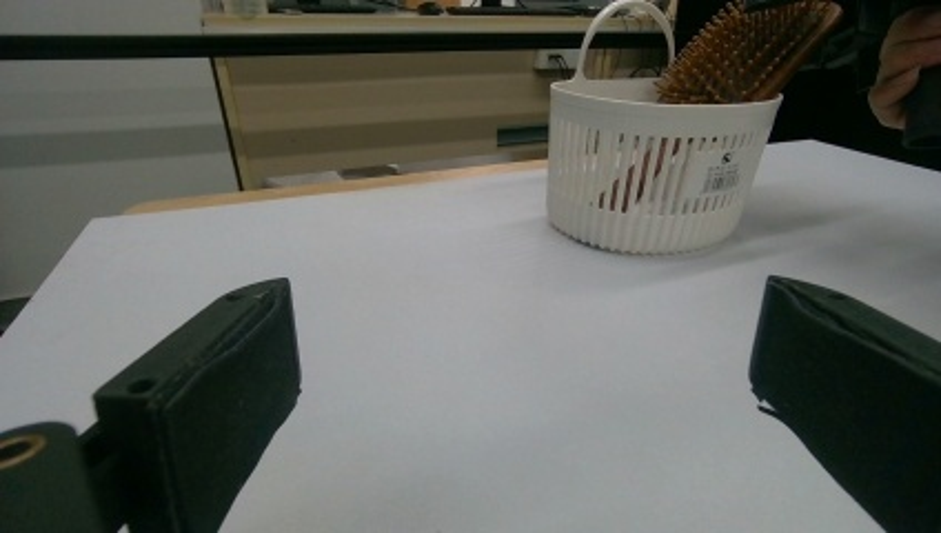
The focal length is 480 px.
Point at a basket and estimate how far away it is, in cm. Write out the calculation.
Pixel: (655, 161)
Opposite edges: (551, 100), (754, 172)
Size in the image = sqrt((754 - 551)^2 + (172 - 100)^2) = 215 px
Real size ≈ 14.4 cm
Distance from the camera = focal length * real size / size in the image = 480 * 14.4 / 215 = 32.1 cm
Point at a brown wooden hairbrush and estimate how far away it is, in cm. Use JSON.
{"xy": [740, 61], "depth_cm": 33.6}
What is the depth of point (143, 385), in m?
0.058
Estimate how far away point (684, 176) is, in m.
0.299
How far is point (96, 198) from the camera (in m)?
1.208
